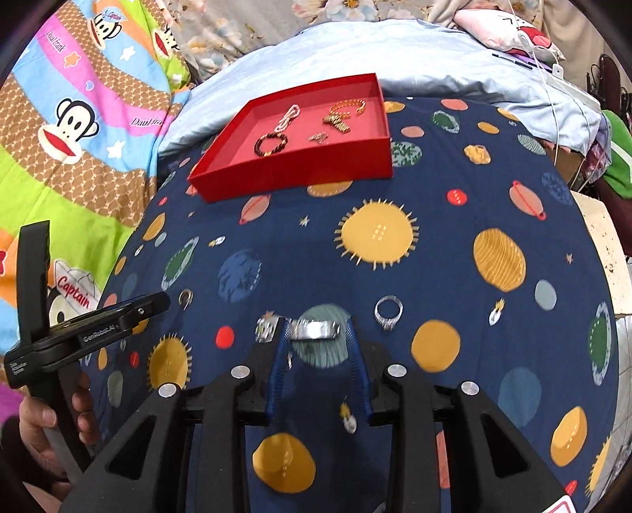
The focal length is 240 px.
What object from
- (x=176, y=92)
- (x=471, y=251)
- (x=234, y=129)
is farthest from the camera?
(x=176, y=92)

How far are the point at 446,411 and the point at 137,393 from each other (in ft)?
0.931

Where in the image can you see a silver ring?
(389, 311)

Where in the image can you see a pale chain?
[288,118]

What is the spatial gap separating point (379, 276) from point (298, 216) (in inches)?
4.02

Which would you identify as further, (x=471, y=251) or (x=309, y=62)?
(x=309, y=62)

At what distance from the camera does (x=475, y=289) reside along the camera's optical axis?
0.154 metres

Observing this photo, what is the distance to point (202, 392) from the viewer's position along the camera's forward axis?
7.1 cm

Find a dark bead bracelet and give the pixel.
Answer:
[271,143]

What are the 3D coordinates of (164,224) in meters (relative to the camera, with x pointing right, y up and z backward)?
(-0.237, 0.064, -0.322)

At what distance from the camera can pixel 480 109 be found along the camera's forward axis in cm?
27.3

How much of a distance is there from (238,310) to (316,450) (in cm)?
13.2

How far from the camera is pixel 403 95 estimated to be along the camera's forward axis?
33.9 cm

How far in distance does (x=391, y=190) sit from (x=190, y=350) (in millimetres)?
246

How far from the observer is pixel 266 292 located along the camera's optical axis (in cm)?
20.6

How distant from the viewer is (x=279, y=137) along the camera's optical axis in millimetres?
340

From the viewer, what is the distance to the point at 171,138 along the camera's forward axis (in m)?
0.455

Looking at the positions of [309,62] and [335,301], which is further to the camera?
[309,62]

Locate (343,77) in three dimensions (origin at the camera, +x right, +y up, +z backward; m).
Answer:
(0.043, 0.317, -0.321)

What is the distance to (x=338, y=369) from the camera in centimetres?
15.7
